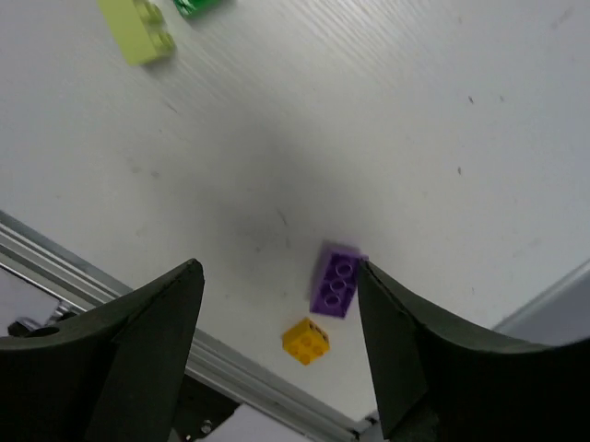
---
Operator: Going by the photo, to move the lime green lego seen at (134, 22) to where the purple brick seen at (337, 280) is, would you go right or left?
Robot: Right.
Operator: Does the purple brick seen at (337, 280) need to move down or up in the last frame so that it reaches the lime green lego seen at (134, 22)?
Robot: Up.
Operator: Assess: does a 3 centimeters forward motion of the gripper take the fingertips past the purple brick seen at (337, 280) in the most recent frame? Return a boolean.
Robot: False
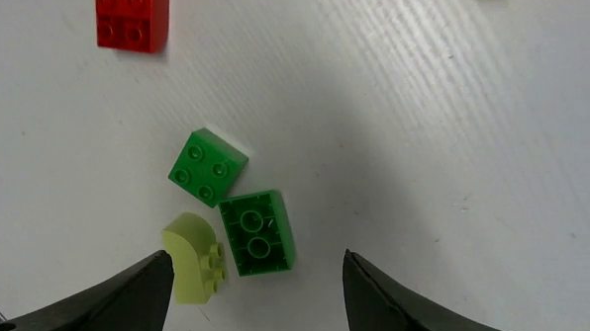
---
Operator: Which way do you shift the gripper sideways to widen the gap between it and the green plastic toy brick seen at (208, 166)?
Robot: Right.
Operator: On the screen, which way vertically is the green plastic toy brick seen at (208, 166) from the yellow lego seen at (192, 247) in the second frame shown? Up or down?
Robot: Up.
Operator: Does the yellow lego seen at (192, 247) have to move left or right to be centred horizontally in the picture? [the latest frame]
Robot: Right.
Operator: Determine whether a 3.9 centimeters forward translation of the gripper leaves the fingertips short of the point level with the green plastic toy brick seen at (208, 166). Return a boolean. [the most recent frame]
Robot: True
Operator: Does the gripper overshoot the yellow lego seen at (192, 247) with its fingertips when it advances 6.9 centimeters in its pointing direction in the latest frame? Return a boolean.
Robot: True
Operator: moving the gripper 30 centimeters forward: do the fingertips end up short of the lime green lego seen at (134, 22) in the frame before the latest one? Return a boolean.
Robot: False
